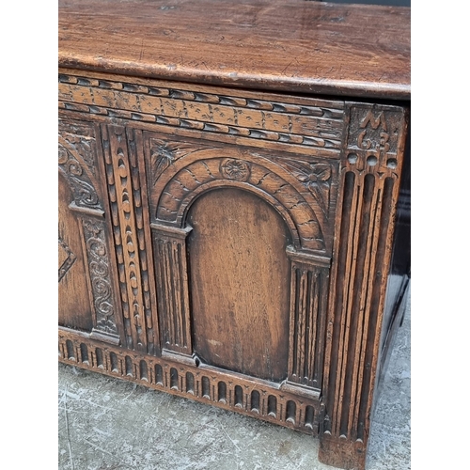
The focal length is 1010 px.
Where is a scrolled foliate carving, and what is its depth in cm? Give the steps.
Position in the image: (100, 275)
Opposite edges: (92, 220), (107, 332)
Span in the image = √((107 − 92)² + (332 − 220)²) = 113 px
Physical span ≈ 22.3 cm
Depth = focal length × physical span / span in the image = 1010 × 22.3 / 113 = 199.3 cm
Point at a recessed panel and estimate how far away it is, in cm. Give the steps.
Position in the image: (240, 283)
Opposite edges: (228, 189), (249, 373)
Span in the image = √((249 − 228)² + (373 − 189)²) = 185 px
Physical span ≈ 34.7 cm
Depth = focal length × physical span / span in the image = 1010 × 34.7 / 185 = 189.4 cm
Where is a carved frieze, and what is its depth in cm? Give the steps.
Position in the image: (206, 111)
Opposite edges: (59, 91), (341, 128)
Span in the image = √((341 − 59)² + (128 − 91)²) = 284 px
Physical span ≈ 48.4 cm
Depth = focal length × physical span / span in the image = 1010 × 48.4 / 284 = 172.1 cm
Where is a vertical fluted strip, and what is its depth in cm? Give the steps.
Position in the image: (172, 288)
Opposite edges: (167, 227), (178, 352)
Span in the image = √((178 − 167)² + (352 − 227)²) = 125 px
Physical span ≈ 24.1 cm
Depth = focal length × physical span / span in the image = 1010 × 24.1 / 125 = 194.7 cm
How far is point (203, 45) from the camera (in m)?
1.773
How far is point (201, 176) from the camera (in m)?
1.804
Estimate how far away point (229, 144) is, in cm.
175.2
